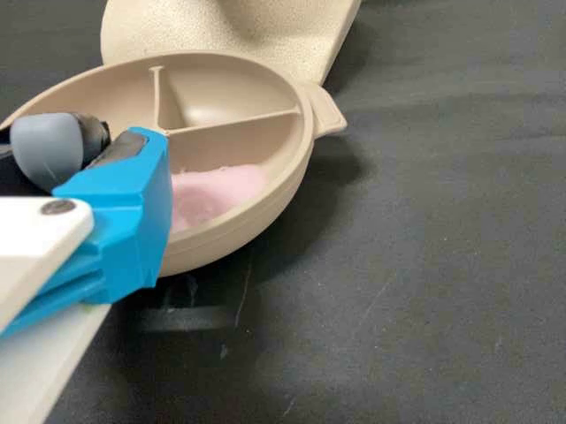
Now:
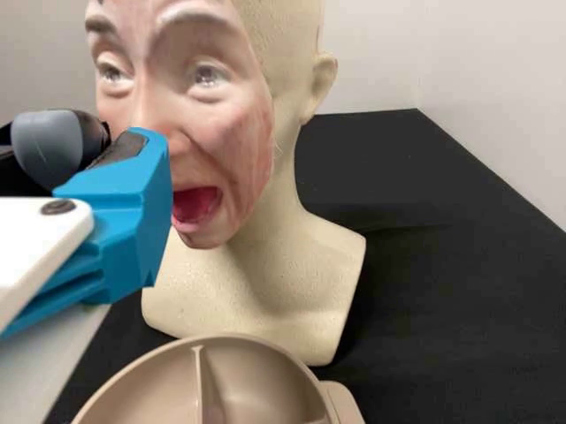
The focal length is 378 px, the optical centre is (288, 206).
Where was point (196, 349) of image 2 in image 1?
[155, 69]
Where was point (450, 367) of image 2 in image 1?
[447, 101]
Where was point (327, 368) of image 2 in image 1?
hidden
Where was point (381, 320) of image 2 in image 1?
[375, 69]
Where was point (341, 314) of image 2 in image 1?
[329, 41]
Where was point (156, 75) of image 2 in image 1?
out of view
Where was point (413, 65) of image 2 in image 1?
out of view
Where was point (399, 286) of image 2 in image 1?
[399, 42]
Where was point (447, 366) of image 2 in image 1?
[443, 100]
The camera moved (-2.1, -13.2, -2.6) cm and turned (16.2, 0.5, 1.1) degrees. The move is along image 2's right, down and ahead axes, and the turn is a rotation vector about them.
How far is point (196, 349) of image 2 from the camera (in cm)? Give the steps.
In image 1: (155, 69)
Lens distortion: small
Without the rotation = (155, 69) rotated by (-16.2, -0.5, -1.1) degrees = (158, 184)
Shift in y = 184 - 349 = -165 px
Pixels from centre = 184 - 206 = -22 px
Depth = (focal length · move down - pixels from centre · move ahead) / shift = (378 · (-13.2) - (-22) · (-2.6)) / (-165) = (-4989.6 - 57.2) / (-165) = -5046.8 / (-165) = 30.6 cm
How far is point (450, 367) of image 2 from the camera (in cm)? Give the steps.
In image 1: (447, 101)
Lens distortion: small
Without the rotation = (447, 101) rotated by (-16.2, -0.5, -1.1) degrees = (436, 208)
Shift in y = 208 - 367 = -159 px
Pixels from centre = 208 - 206 = 2 px
Depth = (focal length · move down - pixels from centre · move ahead) / shift = (378 · (-13.2) - 2 · (-2.6)) / (-159) = (-4989.6 - (-5.2)) / (-159) = -4984.4 / (-159) = 31.3 cm
